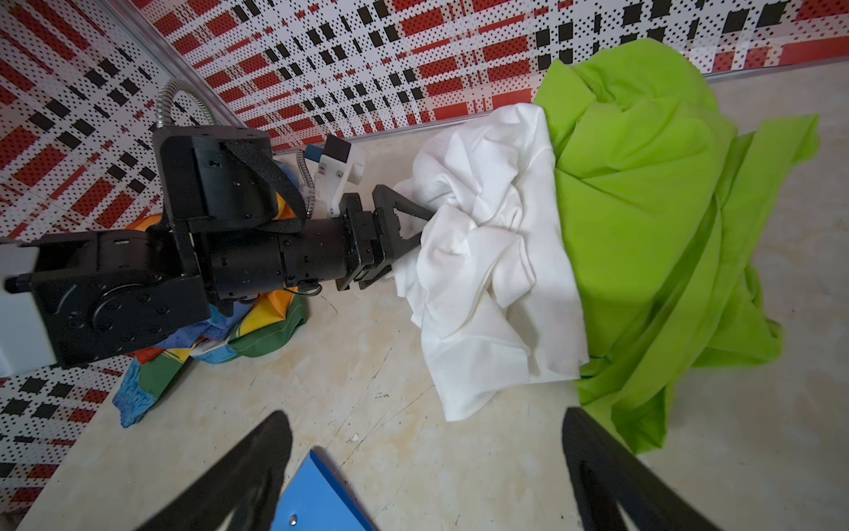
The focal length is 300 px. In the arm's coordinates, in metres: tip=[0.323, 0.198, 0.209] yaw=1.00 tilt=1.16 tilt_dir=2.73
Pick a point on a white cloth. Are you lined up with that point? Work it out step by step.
White cloth: pixel (484, 282)
Spot straight below the gripper: (512, 474)
Gap right in the image ≈ 0.012 m, ignoring height (the point only appears left of the landing spot because of the viewpoint)
Gap up in the image ≈ 0.112 m
Image right, in the arm's axes = (cos(yaw), sin(yaw)) = (cos(1.00), sin(1.00)) = (0.540, 0.841)
Image up, in the arm's axes = (-sin(yaw), cos(yaw)) = (-0.841, 0.540)
Move = gap right · image right + gap up · image up = 0.012 · (0.540, 0.841) + 0.112 · (-0.841, 0.540) = (-0.088, 0.071) m
New position = tip + move = (0.323, 0.198) + (-0.088, 0.071) = (0.235, 0.269) m
Distance to move = √((-0.088)² + 0.071²) = 0.113 m
Lined up (within 0.02 m)? 0.113 ≥ 0.02, so no
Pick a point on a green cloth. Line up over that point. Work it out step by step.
Green cloth: pixel (667, 186)
Spot straight below the gripper: (512, 474)
Gap right in the image ≈ 0.145 m
Gap up in the image ≈ 0.137 m
Image right, in the arm's axes = (cos(yaw), sin(yaw)) = (cos(1.00), sin(1.00)) = (0.540, 0.841)
Image up, in the arm's axes = (-sin(yaw), cos(yaw)) = (-0.841, 0.540)
Move = gap right · image right + gap up · image up = 0.145 · (0.540, 0.841) + 0.137 · (-0.841, 0.540) = (-0.037, 0.196) m
New position = tip + move = (0.323, 0.198) + (-0.037, 0.196) = (0.286, 0.394) m
Distance to move = √((-0.037)² + 0.196²) = 0.199 m
Lined up before moving (within 0.02 m)? 0.199 ≥ 0.02, so no
